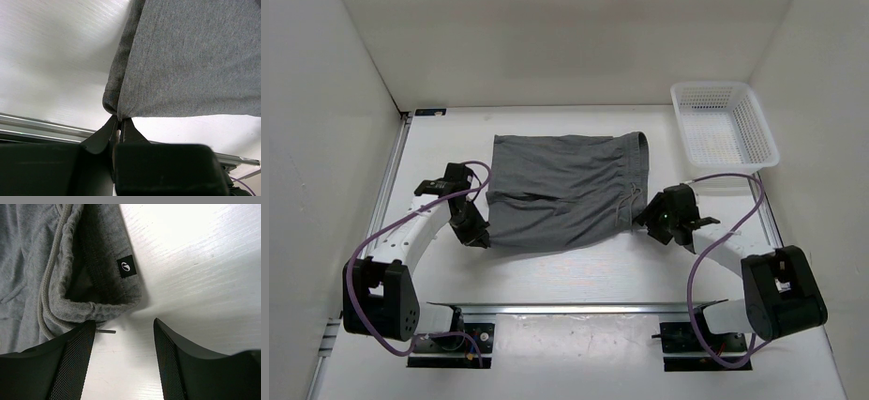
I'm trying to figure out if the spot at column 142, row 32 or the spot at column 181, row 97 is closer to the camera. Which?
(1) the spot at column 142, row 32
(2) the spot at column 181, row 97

1

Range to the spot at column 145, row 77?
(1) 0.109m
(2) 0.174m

2

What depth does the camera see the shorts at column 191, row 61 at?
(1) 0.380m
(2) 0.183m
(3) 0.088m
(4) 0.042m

2

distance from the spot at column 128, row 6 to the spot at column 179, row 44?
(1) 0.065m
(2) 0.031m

1

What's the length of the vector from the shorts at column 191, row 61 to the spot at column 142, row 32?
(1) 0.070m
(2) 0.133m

1

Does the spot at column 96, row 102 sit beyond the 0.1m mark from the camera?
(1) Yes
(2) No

1

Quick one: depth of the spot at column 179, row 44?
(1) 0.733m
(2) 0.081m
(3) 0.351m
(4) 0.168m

4

